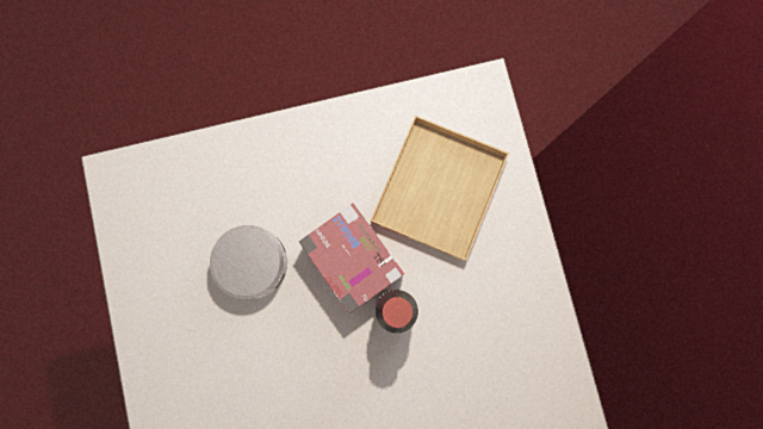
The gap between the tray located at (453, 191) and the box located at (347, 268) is 5 millimetres.
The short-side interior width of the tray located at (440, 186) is 117 millimetres.
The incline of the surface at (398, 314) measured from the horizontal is 0°.
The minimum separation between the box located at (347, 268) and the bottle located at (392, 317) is 4 millimetres.
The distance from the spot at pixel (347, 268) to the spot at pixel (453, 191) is 163 millimetres.
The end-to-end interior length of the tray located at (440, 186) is 135 millimetres.
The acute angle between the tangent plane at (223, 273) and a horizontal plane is 0°.
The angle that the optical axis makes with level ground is 82°.
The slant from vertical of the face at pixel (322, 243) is 90°.
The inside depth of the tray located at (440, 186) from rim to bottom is 16 millimetres.
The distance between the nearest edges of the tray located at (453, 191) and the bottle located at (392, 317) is 61 millimetres.
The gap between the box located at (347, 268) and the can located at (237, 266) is 22 millimetres.
